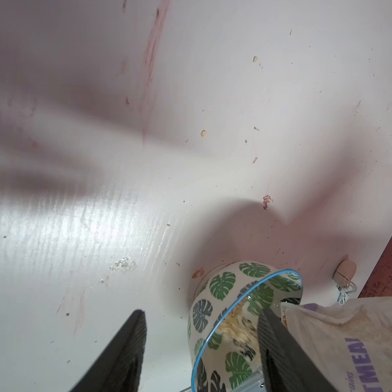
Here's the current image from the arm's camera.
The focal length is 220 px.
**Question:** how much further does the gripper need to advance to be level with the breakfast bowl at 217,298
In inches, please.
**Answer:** Estimated 1.9 inches.

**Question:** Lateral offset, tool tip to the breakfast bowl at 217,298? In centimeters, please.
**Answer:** For the breakfast bowl at 217,298: 1.1 centimeters right.

